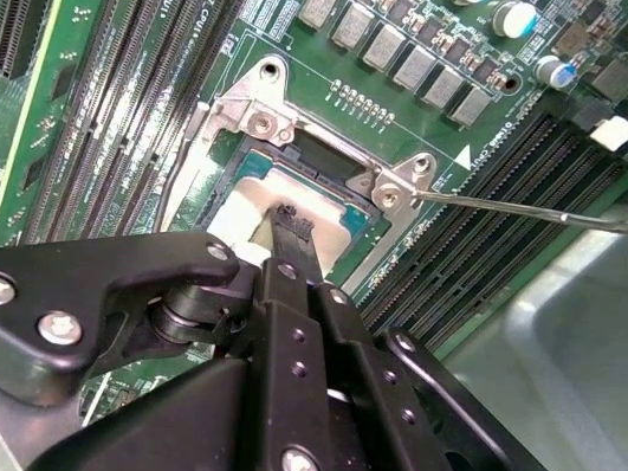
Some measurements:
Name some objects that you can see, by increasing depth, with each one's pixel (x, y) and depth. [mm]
silver capacitor: [512, 19], 119 mm
silver capacitor: [556, 73], 125 mm

